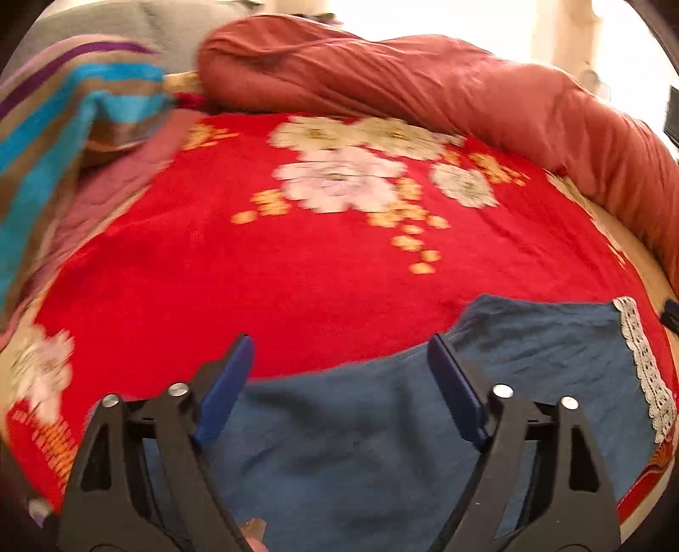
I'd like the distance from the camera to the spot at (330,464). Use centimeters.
Roughly 11.4 cm.
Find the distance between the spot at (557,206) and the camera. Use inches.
Estimated at 13.2 in.
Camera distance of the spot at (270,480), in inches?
Somewhere near 4.0 in.
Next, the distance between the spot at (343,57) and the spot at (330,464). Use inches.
Approximately 25.4 in.
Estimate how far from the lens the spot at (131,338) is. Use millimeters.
160 mm from the camera.
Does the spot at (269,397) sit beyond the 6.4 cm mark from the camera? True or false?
True
